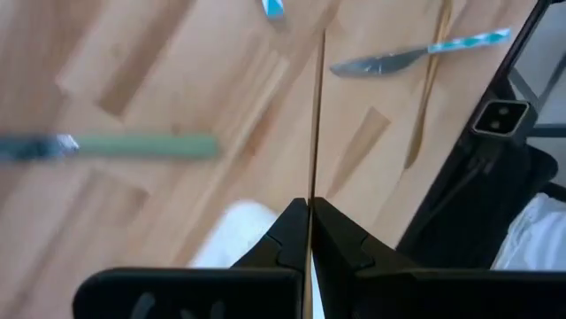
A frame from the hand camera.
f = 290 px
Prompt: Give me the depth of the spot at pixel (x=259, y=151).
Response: 25.2 cm

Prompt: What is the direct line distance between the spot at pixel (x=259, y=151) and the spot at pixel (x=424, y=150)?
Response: 19.8 cm

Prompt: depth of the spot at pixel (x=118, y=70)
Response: 20.0 cm

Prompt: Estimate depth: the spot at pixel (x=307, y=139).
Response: 26.7 cm

